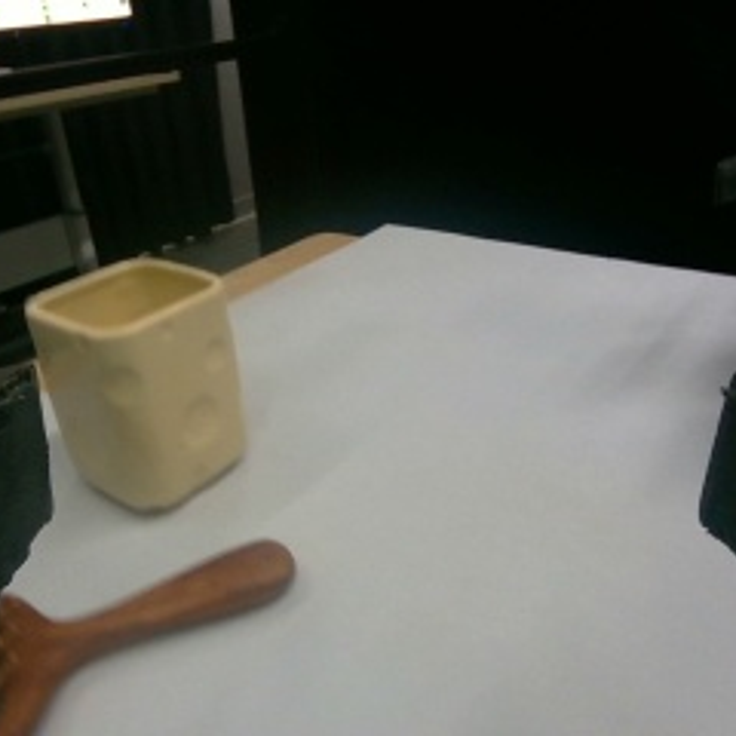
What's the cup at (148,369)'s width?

9.6 cm

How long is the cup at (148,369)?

13.8 cm

